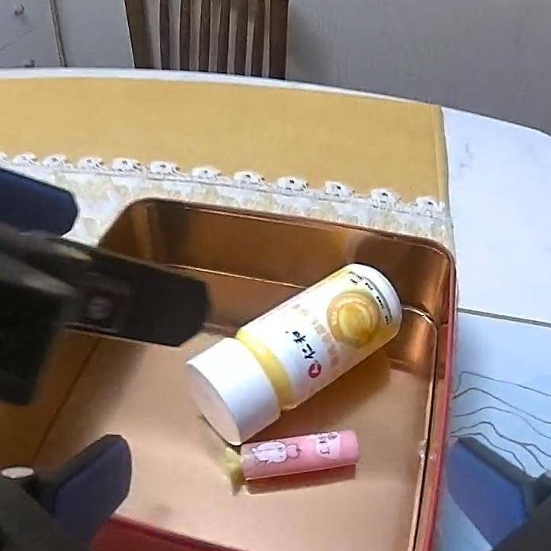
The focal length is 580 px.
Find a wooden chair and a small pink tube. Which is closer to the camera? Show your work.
Wooden chair: pixel (204, 8), depth ~ 108.9 cm
Small pink tube: pixel (299, 451), depth ~ 24.5 cm
Comparison: 24.5 < 108.9
Closer: small pink tube
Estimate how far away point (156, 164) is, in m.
0.441
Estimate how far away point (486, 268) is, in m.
0.368
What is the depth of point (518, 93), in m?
1.136
